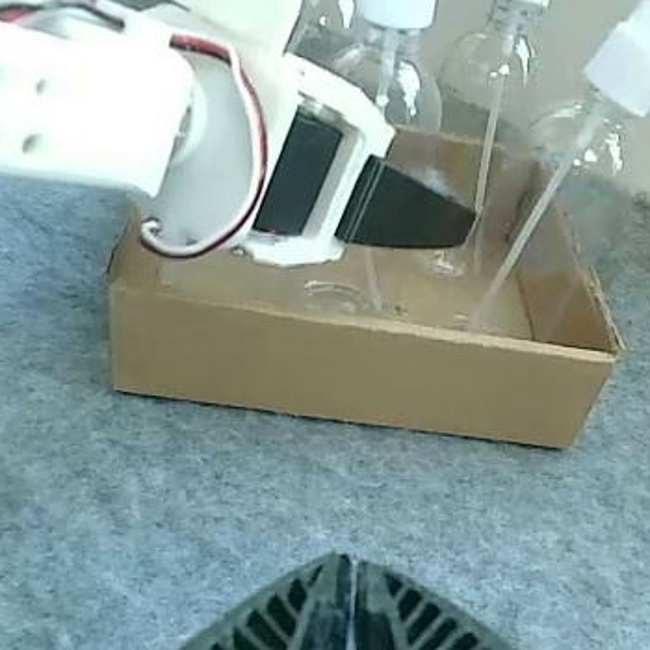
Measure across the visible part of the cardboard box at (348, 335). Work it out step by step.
Real size ≈ 15.4 cm
Edges: (112, 345), (611, 325)
Size in the image = √((611 - 112)² + (345 - 325)²) = 499 px
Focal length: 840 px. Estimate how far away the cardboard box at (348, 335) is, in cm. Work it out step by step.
Distance from the camera = focal length · real size / size in the image = 840 · 15.4 / 499 = 25.9 cm
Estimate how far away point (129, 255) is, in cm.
25.5
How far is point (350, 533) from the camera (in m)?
0.238
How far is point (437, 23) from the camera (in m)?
0.511
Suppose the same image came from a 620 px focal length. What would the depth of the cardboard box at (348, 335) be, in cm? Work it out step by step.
Distance from the camera = focal length · real size / size in the image = 620 · 15.4 / 499 = 19.1 cm
